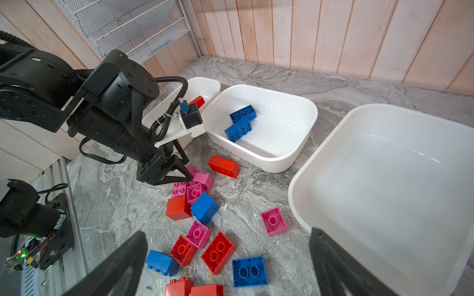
Q1. Turning the picture a quarter turn counterclockwise, is the pink brick at pixel (x=274, y=222) then below or above the pink square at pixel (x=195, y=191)?
A1. above

Q2. If this photo were printed on clear film and viewed from the back, would the pink brick at pixel (x=274, y=222) be on the right or left of the pink square?
A2. left

Q3. Picture a shutter sliding down over the image from the top. Which gets covered first: the pink square or the blue brick at pixel (x=249, y=271)?
A3. the pink square

Q4. If you rotated this photo by 180 degrees, would the blue brick at pixel (x=249, y=271) be the higher of the two, compared with the pink brick at pixel (x=274, y=222)?
A4. yes

